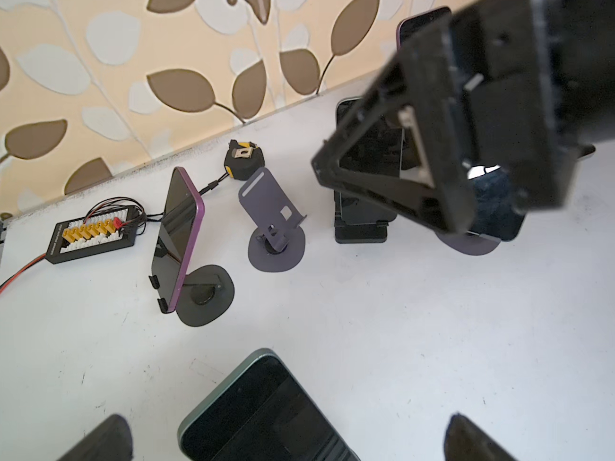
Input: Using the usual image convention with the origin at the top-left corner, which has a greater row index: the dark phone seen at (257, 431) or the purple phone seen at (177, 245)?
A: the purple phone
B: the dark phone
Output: B: the dark phone
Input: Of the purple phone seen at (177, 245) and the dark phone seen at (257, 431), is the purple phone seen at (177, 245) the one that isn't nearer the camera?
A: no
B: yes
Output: B: yes
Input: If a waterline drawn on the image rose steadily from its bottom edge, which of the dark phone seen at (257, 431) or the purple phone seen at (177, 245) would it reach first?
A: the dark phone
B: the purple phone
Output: A: the dark phone
